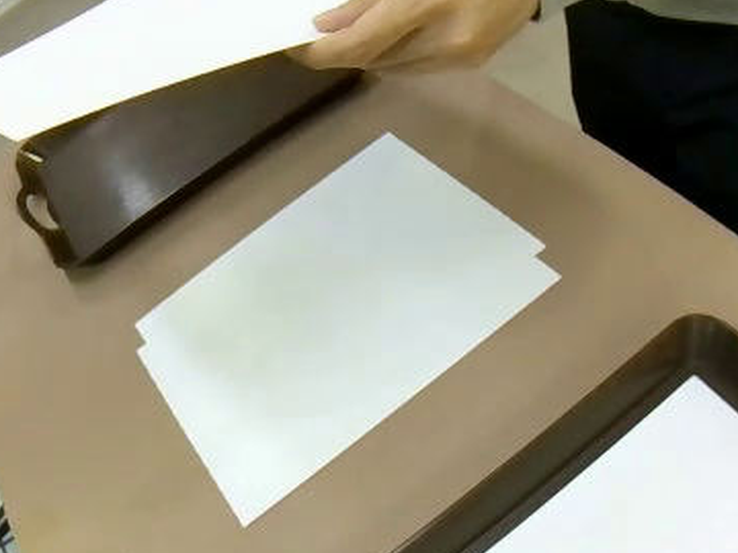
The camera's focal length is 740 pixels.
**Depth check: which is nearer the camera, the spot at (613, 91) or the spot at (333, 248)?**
spot at (333, 248)

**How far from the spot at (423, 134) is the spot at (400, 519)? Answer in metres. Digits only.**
0.368

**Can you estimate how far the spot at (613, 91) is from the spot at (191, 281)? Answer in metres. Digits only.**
0.505

